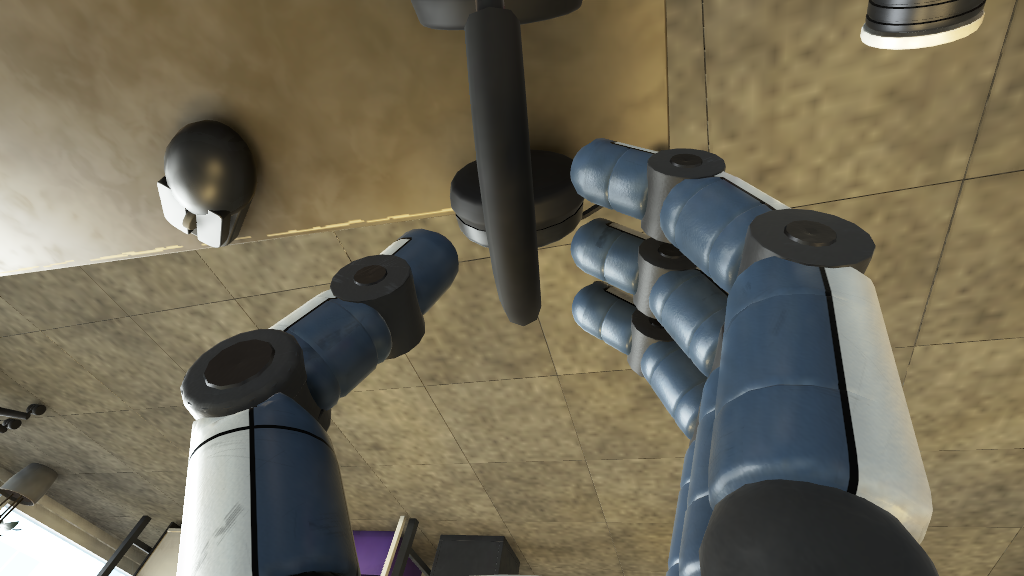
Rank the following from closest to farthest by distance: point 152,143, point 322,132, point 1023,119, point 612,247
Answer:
1. point 612,247
2. point 322,132
3. point 152,143
4. point 1023,119

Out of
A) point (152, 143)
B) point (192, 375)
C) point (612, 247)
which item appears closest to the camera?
point (192, 375)

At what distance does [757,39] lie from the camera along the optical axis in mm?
880

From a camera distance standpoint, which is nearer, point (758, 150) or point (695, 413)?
point (695, 413)

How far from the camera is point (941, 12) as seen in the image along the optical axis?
42.2 centimetres

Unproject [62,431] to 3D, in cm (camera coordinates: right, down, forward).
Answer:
(-231.3, 73.8, 236.9)

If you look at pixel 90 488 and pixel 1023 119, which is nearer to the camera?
pixel 1023 119

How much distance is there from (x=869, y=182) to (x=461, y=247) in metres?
0.972

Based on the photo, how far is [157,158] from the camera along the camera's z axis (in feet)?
1.190

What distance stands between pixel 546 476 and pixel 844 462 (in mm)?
2057

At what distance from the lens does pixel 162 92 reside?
1.075 feet

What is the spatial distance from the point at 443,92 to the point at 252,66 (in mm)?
130

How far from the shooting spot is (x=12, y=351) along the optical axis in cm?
196.7

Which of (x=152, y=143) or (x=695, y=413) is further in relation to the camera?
(x=152, y=143)

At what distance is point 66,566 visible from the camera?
1499.1cm

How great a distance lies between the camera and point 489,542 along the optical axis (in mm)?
2340

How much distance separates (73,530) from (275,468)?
14.804 feet

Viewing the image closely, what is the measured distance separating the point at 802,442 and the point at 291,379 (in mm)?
82

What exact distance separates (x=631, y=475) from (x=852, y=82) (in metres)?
1.502

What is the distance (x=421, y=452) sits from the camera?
1974mm

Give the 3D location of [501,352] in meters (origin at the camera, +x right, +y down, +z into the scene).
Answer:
(-0.035, 0.213, 1.519)

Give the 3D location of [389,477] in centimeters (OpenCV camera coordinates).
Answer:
(-57.3, 88.6, 215.1)

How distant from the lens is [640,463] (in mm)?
1785
